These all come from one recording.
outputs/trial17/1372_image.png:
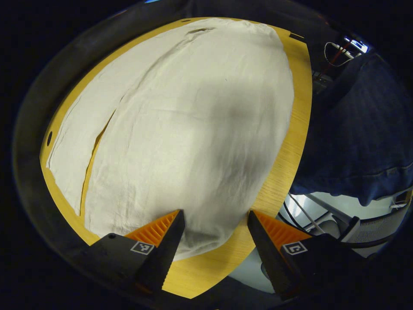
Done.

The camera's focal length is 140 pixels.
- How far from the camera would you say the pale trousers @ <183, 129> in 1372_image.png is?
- 150 mm, roughly.
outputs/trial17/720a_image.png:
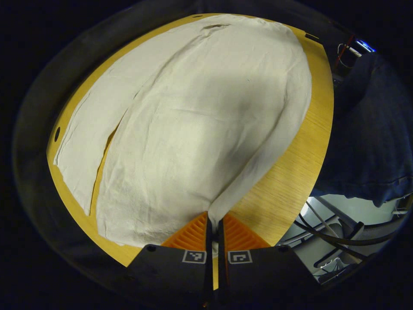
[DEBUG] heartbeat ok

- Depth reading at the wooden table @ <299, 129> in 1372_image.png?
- Roughly 152 mm from the viewpoint.
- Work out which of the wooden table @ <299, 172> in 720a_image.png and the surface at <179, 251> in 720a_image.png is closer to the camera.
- The closer one is the surface at <179, 251> in 720a_image.png.
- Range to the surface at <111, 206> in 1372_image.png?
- Looks like 139 mm.
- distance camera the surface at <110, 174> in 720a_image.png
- The depth is 159 mm.
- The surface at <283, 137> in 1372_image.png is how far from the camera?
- It's roughly 148 mm from the lens.
